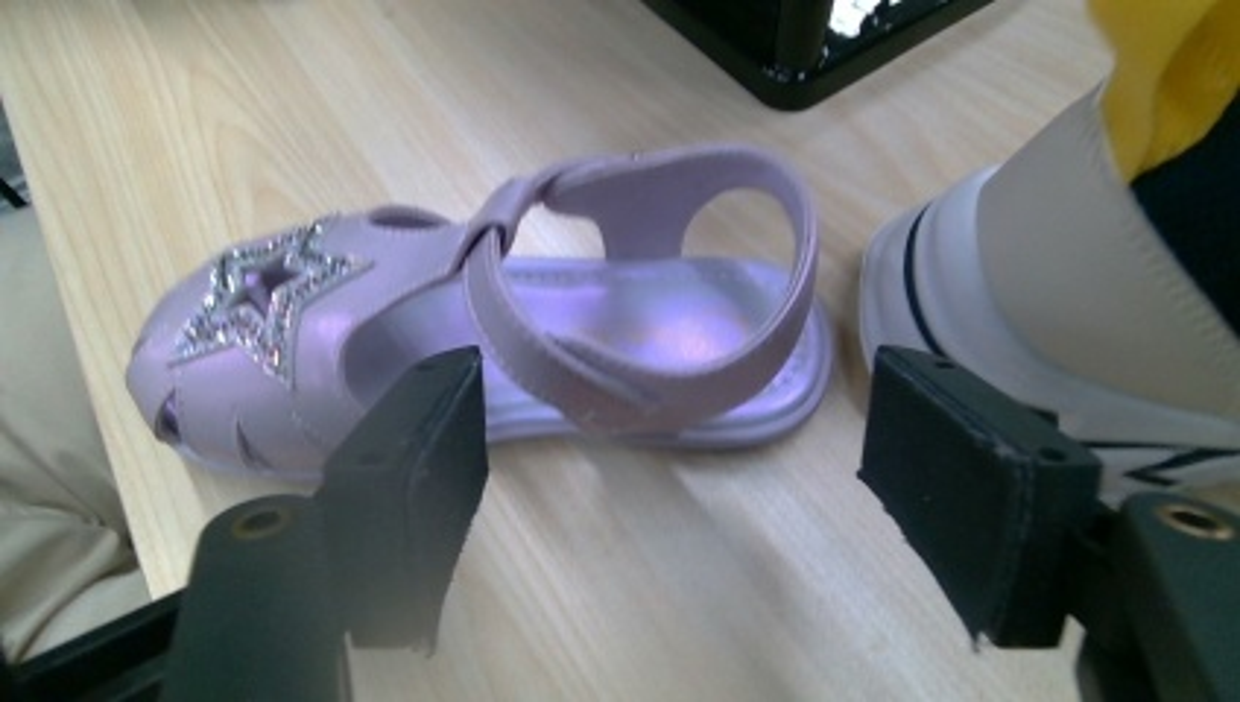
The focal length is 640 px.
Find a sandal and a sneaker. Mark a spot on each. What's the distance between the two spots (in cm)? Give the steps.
Sandal: at (346, 308), depth ≈ 13.9 cm
Sneaker: at (1051, 276), depth ≈ 12.0 cm
Difference across the image ≈ 14.2 cm
Depth difference = 13.9 - 12.0 = 1.9 cm
Total distance = √(difference across the image² + depth difference²) = √(14.2² + 1.9²) = 14.3 cm
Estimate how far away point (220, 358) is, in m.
0.144
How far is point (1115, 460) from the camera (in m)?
0.129
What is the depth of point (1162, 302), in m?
0.107
